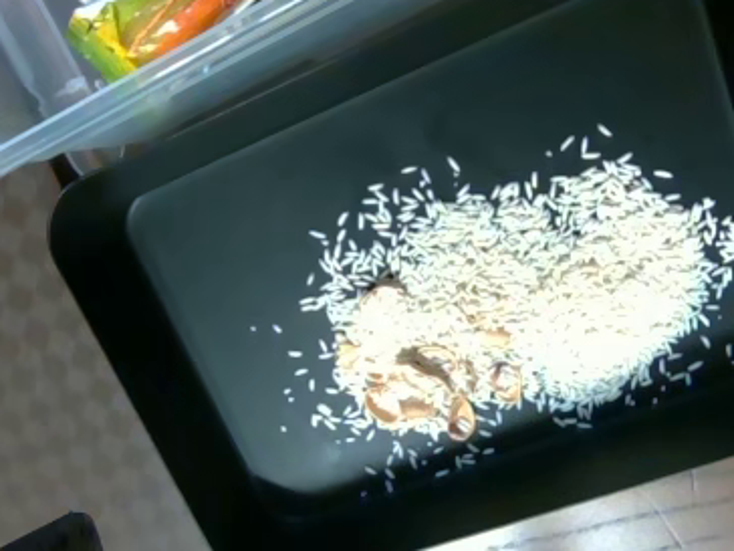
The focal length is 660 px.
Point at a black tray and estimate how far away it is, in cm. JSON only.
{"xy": [650, 53], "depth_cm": 24.3}
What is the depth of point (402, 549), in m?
0.287
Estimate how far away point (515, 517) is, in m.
0.279
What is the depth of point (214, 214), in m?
0.277
